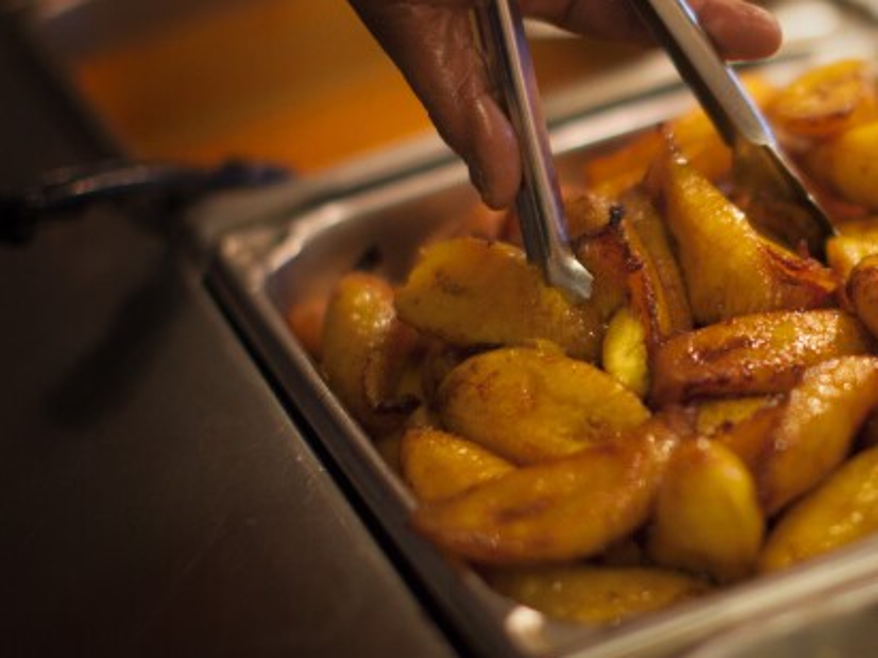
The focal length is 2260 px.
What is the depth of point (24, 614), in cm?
64.4
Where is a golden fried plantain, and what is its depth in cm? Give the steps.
Position in the image: (557, 503)
Edge pixels: (435, 544), (678, 441)
Apparent size = sqrt((678 - 435)**2 + (544 - 441)**2) = 264 px
Physical size ~ 6.9 cm
Distance from the camera = focal length * physical size / apparent size = 2260 * 6.9 / 264 = 59.1 cm
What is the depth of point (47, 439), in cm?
71.8
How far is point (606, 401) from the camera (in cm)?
63.2
